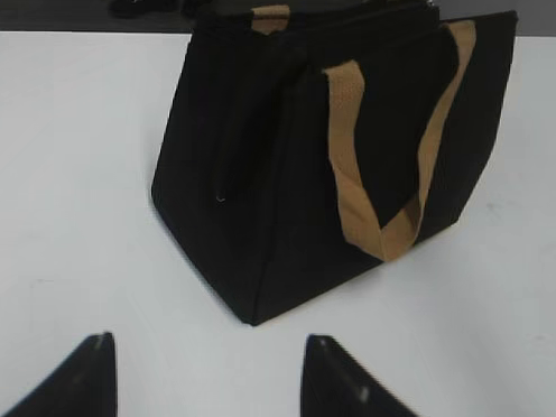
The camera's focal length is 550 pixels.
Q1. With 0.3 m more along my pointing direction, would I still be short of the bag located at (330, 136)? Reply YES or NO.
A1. NO

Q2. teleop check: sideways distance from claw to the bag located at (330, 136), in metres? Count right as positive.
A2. 0.069

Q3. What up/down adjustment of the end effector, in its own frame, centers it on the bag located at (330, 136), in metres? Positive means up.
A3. 0.012

